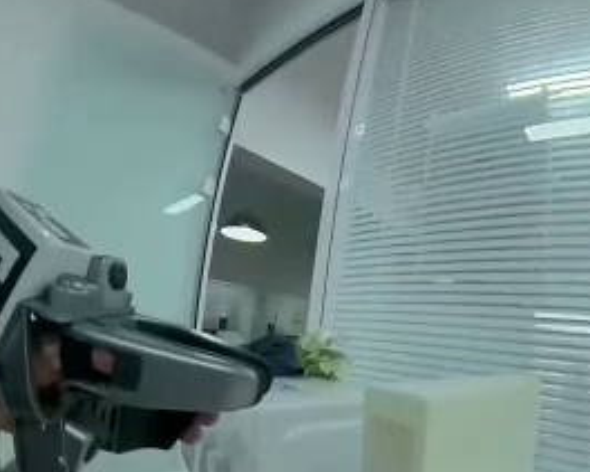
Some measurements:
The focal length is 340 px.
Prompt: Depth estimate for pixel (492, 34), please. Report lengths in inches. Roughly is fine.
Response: 32 inches

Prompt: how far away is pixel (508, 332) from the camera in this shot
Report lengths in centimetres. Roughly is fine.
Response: 52 centimetres

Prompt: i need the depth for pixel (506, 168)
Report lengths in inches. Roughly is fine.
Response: 26 inches

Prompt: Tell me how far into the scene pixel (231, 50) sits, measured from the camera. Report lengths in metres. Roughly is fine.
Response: 1.76 metres

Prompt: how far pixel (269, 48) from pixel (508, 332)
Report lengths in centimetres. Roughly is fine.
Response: 163 centimetres

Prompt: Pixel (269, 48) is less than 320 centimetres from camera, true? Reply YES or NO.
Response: YES

